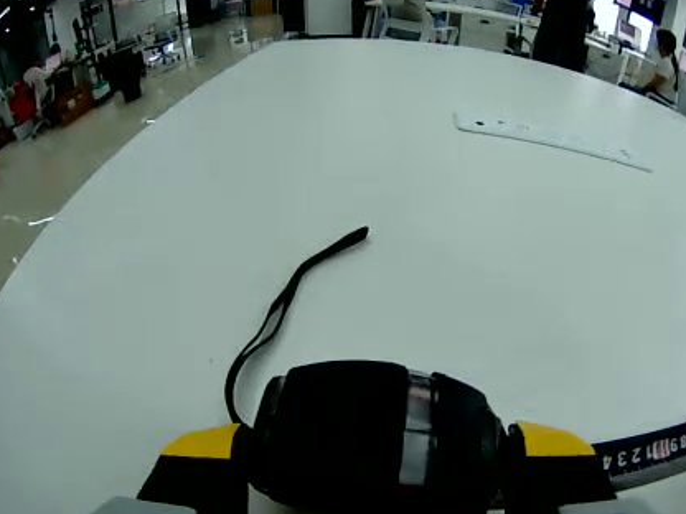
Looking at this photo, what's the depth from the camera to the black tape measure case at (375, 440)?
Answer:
7.5 cm
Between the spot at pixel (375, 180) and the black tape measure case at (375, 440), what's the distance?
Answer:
24.9 cm
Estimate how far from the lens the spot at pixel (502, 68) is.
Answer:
63.1 cm
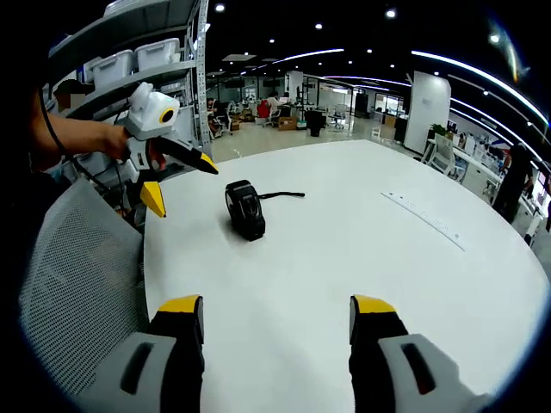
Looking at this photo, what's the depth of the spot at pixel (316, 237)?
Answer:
31.0 cm
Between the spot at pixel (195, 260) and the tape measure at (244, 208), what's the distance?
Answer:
11.8 cm
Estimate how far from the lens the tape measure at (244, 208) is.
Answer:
27.4 cm
